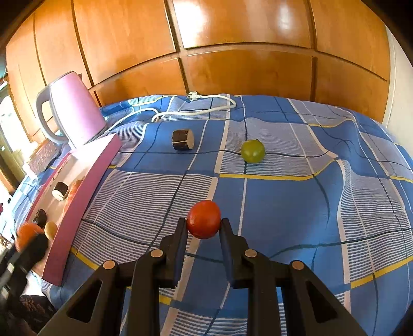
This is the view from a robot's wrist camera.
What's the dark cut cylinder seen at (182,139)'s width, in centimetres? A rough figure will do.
~4 cm
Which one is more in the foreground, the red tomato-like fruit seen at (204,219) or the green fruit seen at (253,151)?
the red tomato-like fruit
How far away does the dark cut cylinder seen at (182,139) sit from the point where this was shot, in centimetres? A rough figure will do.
~24 cm
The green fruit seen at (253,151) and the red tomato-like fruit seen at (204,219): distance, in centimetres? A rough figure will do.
~13 cm
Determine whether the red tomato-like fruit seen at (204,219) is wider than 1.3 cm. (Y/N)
Y
